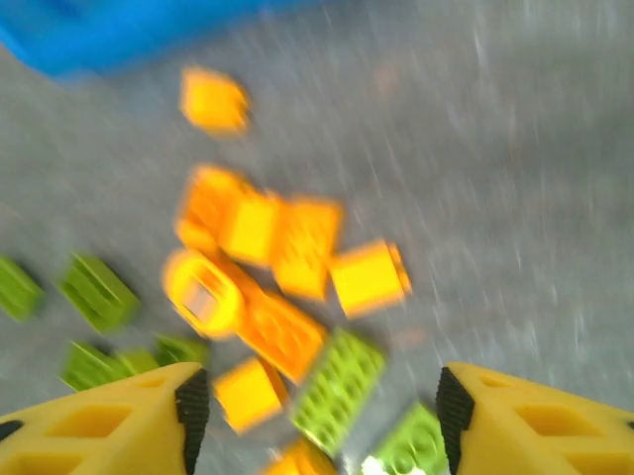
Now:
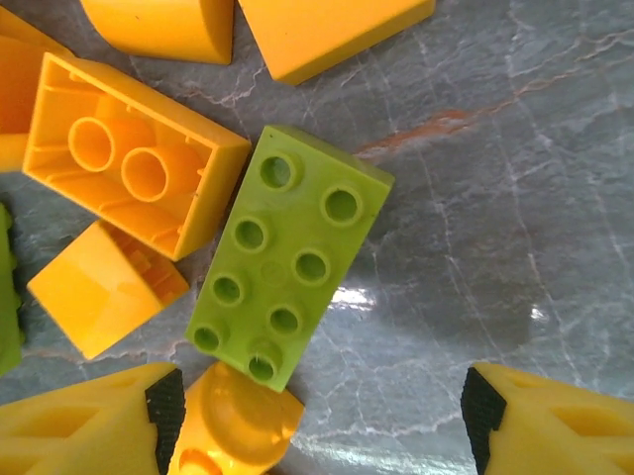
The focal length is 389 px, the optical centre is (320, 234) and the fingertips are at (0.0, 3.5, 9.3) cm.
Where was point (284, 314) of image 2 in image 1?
[338, 412]
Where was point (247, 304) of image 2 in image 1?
[322, 405]
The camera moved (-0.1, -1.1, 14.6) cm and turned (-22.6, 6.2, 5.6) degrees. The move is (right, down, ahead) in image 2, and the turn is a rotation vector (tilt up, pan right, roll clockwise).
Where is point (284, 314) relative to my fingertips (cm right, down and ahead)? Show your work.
Match in image 1: (338, 412)
Lens distortion: small
Corrected for the turn = (338, 412) rotated by (22.6, -6.2, -5.6) degrees = (304, 247)
Parallax in y = 247 − 314 = -67 px
Pixels from centre = 247 − 234 = 13 px
Depth = (focal length × move down − pixels from centre × move ahead) ÷ parallax = (389 × (-1.1) − 13 × 14.6) ÷ (-67) = (-427.9 − 189.8) ÷ (-67) = -617.7 ÷ (-67) = 9.2 cm
Right of the camera = (x − centre x) × depth ÷ focal length = (284 − 320) × 9.2 ÷ 389 = -0.9 cm
Down from the camera = (y − centre y) × depth ÷ focal length = (314 − 234) × 9.2 ÷ 389 = 1.9 cm
Offset = (right, down, depth) − fingertips = (-0.9, 1.9, 9.2) − (0.0, 3.5, 9.3) = (-0.9, -1.6, -0.1) cm
Between the fingers? maybe
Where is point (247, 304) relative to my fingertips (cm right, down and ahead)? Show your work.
Match in image 1: (322, 405)
Lens distortion: small
Corrected for the turn = (322, 405) rotated by (22.6, -6.2, -5.6) degrees = (289, 243)
Parallax in y = 243 − 304 = -61 px
Pixels from centre = 243 − 234 = 9 px
Depth = (focal length × move down − pixels from centre × move ahead) ÷ parallax = (389 × (-1.1) − 9 × 14.6) ÷ (-61) = (-427.9 − 131.4) ÷ (-61) = -559.3 ÷ (-61) = 9.2 cm
Right of the camera = (x − centre x) × depth ÷ focal length = (247 − 320) × 9.2 ÷ 389 = -1.7 cm
Down from the camera = (y − centre y) × depth ÷ focal length = (304 − 234) × 9.2 ÷ 389 = 1.7 cm
Offset = (right, down, depth) − fingertips = (-1.7, 1.7, 9.2) − (0.0, 3.5, 9.3) = (-1.7, -1.8, -0.1) cm
Between the fingers? maybe
